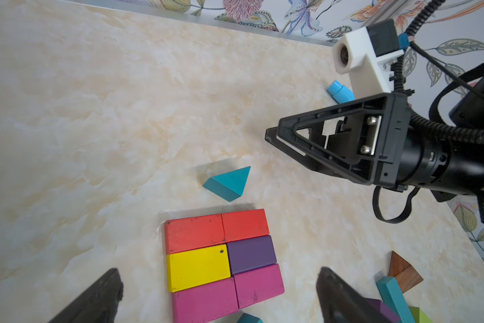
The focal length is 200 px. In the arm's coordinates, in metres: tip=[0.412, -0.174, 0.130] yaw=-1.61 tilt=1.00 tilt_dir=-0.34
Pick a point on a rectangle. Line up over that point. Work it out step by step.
Rectangle: at (201, 264)
Where the gripper would land: (171, 277)
Error right in the image ≈ 0.027 m
Error up in the image ≈ 0.011 m
Image right, in the arm's axes = (cos(yaw), sin(yaw)) = (cos(-1.61), sin(-1.61)) = (-0.039, -0.999)
Image up, in the arm's axes = (-sin(yaw), cos(yaw)) = (0.999, -0.039)
Move = error right · image right + error up · image up = 0.027 · (-0.039, -0.999) + 0.011 · (0.999, -0.039) = (0.010, -0.027) m
New position = tip + move = (0.412, -0.174) + (0.010, -0.027) = (0.422, -0.201) m
Length of the move = √(0.010² + (-0.027)²) = 0.029 m
Lined up before the move (within 0.02 m)? 0.029 ≥ 0.02, so no
